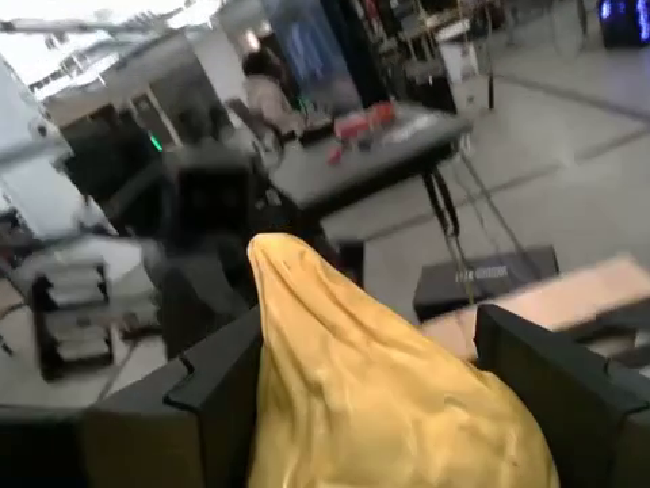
What's the distance to the spot at (x=369, y=170) from the camera position?
[A] 33.0 inches [B] 47.7 inches [C] 22.8 inches
Answer:
A
Next: the spot at (x=364, y=138) or the spot at (x=168, y=351), which is closer to the camera?
[A] the spot at (x=364, y=138) [B] the spot at (x=168, y=351)
Answer:
B
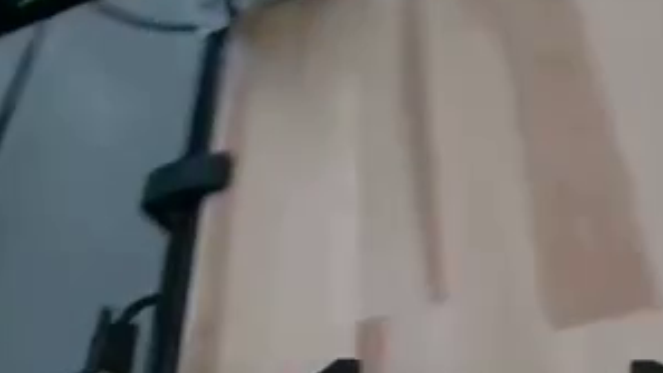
What's the distance to the spot at (x=222, y=211) from the camera position?
[A] 16.5 inches [B] 11.5 inches
Answer:
A
Next: the spot at (x=496, y=284) or the spot at (x=434, y=159), which is closer to the camera?
[A] the spot at (x=434, y=159) [B] the spot at (x=496, y=284)
Answer:
B
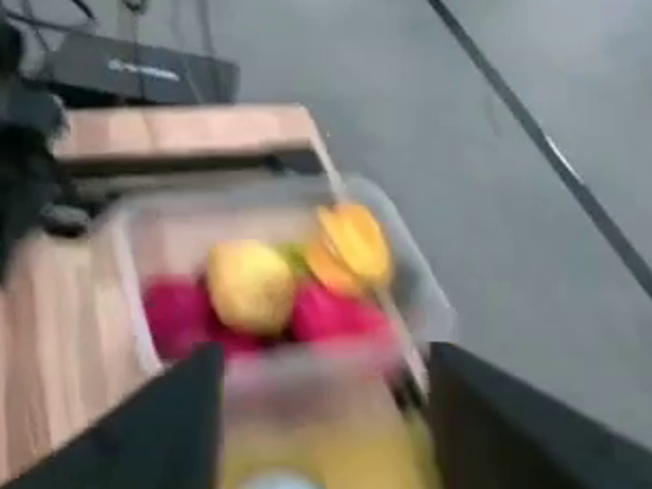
What's the distance to the spot at (x=375, y=65) from the camera position?
[A] 105.5 inches [B] 220.8 inches
Answer:
A
Next: the spot at (x=97, y=432) or the spot at (x=302, y=24), which is closer to the camera?
[A] the spot at (x=302, y=24) [B] the spot at (x=97, y=432)
Answer:
B
